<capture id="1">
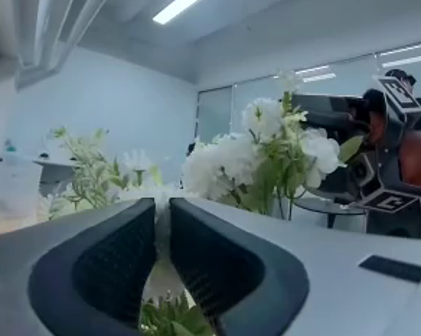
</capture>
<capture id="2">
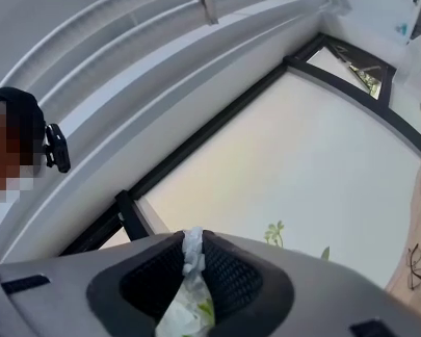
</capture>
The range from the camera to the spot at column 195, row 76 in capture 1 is 4.02m.
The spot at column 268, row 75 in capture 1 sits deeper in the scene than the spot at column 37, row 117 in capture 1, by 0.86m.
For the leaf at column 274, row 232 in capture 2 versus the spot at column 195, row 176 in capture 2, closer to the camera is the leaf at column 274, row 232 in capture 2.
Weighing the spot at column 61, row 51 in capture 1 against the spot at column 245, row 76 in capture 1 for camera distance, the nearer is the spot at column 61, row 51 in capture 1.
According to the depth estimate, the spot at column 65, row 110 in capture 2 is 0.50m from the camera.
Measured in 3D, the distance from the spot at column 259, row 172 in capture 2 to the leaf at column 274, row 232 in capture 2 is 0.32m.
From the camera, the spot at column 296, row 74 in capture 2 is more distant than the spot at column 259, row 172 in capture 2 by 0.24m.
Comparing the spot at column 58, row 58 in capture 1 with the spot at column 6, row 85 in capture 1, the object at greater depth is the spot at column 58, row 58 in capture 1.
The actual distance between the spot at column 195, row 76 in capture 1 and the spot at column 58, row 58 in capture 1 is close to 2.70m.
